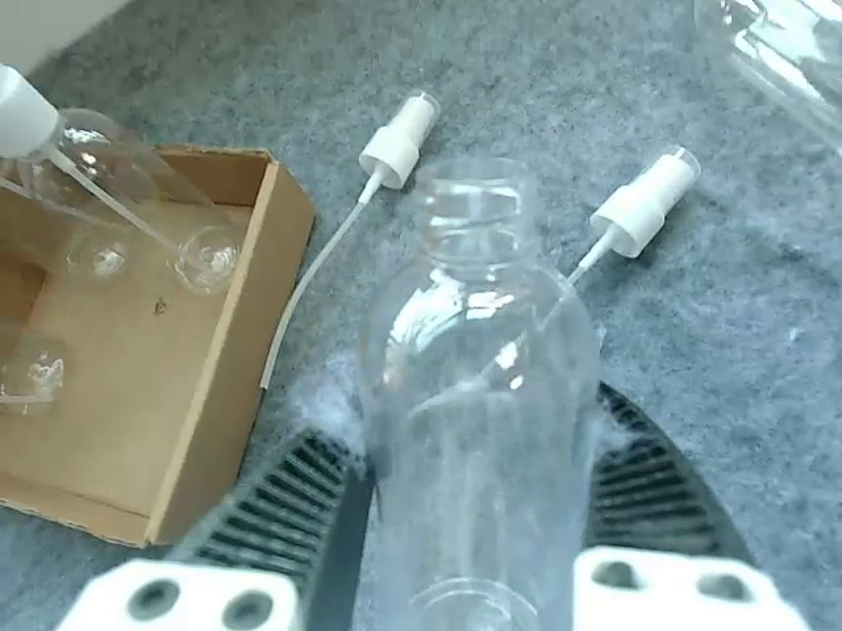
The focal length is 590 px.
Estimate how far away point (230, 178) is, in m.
0.266
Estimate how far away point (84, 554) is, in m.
0.252
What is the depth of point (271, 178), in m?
0.239
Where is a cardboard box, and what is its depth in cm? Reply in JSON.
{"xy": [138, 447], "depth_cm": 26.1}
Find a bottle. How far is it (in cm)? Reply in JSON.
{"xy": [80, 163], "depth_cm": 20.3}
